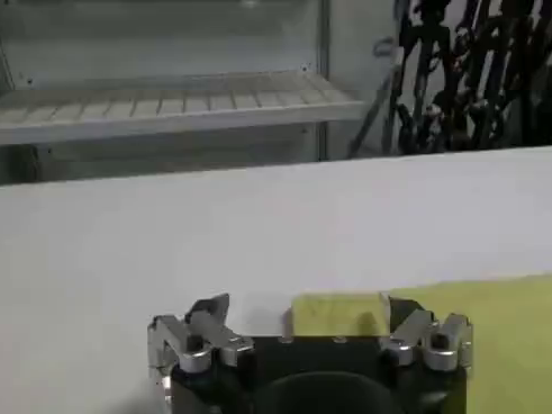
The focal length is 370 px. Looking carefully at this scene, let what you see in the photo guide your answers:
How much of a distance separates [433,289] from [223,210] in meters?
0.187

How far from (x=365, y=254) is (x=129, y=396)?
0.180m

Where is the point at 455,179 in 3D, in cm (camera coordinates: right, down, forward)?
(19.2, -2.9, 39.1)

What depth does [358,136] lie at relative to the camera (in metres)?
1.298

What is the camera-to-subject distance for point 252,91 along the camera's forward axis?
3.185 ft

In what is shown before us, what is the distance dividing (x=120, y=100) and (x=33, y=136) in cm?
21.9

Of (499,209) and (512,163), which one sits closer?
(499,209)

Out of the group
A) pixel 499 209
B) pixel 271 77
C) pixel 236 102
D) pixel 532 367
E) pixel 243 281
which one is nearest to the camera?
pixel 532 367

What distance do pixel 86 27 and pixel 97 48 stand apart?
2.18 inches

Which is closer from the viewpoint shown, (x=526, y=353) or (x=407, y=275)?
(x=526, y=353)

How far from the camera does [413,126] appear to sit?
101.3cm

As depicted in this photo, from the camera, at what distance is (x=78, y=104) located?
2.889 feet

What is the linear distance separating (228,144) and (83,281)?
983 millimetres

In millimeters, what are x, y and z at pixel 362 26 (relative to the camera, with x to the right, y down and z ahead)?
(263, -548, 1125)

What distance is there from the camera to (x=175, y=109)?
843mm

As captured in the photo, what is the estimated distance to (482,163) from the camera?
0.425 meters

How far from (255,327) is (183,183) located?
21.1cm

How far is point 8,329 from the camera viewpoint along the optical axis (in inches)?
8.73

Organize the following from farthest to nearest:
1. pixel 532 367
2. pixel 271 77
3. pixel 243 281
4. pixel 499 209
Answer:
pixel 271 77
pixel 499 209
pixel 243 281
pixel 532 367

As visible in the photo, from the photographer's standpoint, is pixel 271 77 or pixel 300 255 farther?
pixel 271 77

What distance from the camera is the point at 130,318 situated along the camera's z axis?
8.94 inches

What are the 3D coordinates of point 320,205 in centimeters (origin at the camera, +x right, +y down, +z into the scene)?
(4.2, -0.1, 34.4)

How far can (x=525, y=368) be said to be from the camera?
0.190m
